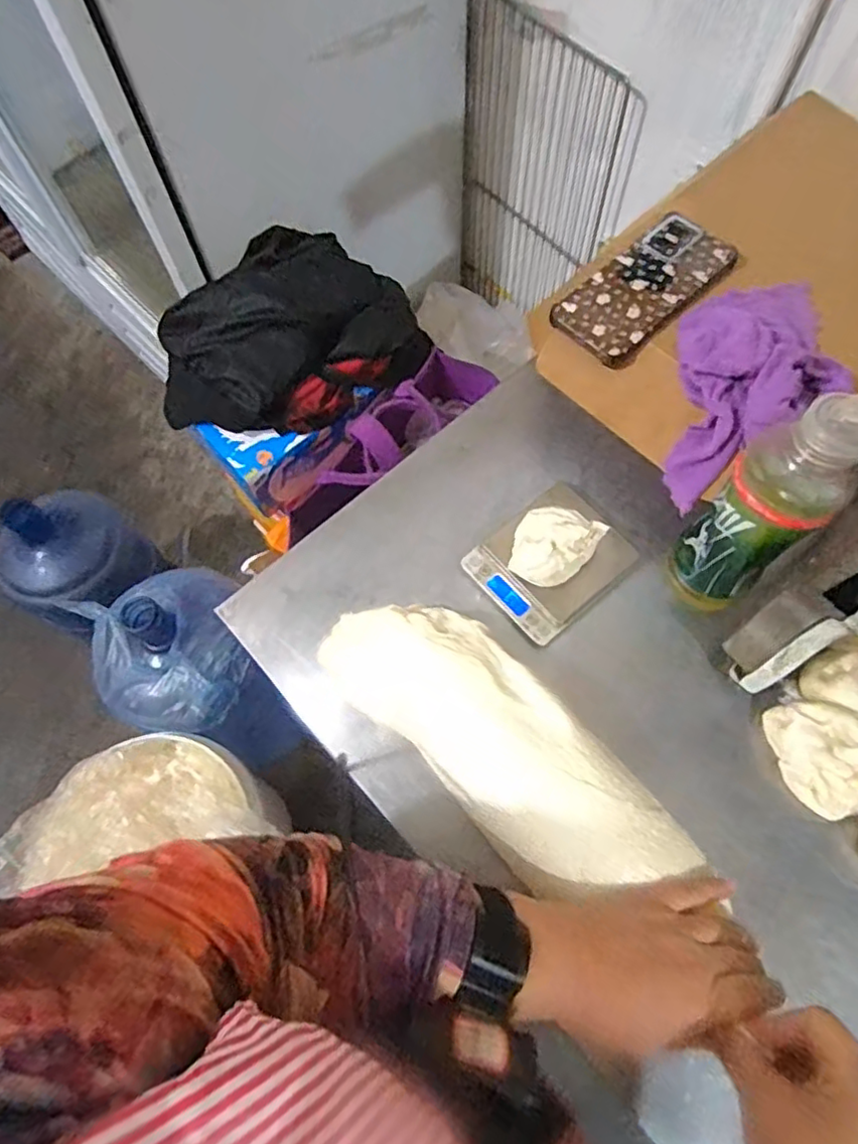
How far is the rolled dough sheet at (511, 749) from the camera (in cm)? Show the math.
Edge pixels: (364, 609), (634, 886)
True span across the line of sight ≈ 28.3 cm
Apparent span = sqrt((634 - 364)^2 + (886 - 609)^2) = 387 px
Focal length ≈ 640 px
Depth = focal length * true span / apparent span = 640 * 28.3 / 387 = 46.8 cm
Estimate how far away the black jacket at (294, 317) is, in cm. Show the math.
Edge pixels: (157, 335), (429, 337)
True span across the line of sight ≈ 38.6 cm
Apparent span = sqrt((429 - 157)^2 + (337 - 335)^2) = 272 px
Depth = focal length * true span / apparent span = 640 * 38.6 / 272 = 90.8 cm
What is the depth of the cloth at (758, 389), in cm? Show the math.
Edge pixels: (672, 502), (849, 370)
True span across the line of sight ≈ 18.3 cm
Apparent span = sqrt((849 - 672)^2 + (502 - 370)^2) = 221 px
Depth = focal length * true span / apparent span = 640 * 18.3 / 221 = 53.0 cm
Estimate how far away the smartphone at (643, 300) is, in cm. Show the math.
Edge pixels: (578, 345), (705, 230)
True span across the line of sight ≈ 15.2 cm
Apparent span = sqrt((705 - 578)^2 + (345 - 230)^2) = 171 px
Depth = focal length * true span / apparent span = 640 * 15.2 / 171 = 56.9 cm
